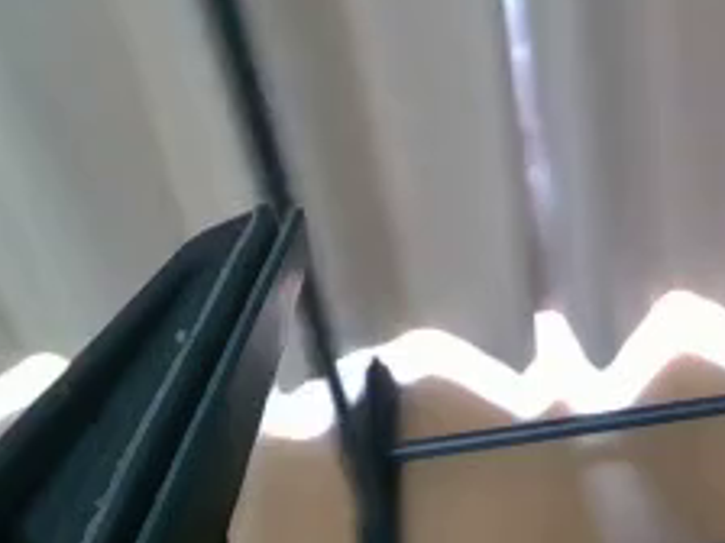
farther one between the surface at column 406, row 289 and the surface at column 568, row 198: The surface at column 406, row 289.
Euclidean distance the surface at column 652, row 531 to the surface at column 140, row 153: 0.538 m.
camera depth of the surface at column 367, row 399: 1.026 m.
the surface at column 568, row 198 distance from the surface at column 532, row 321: 0.155 m.
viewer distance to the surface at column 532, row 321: 0.987 m.
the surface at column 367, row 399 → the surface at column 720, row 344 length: 0.347 m.
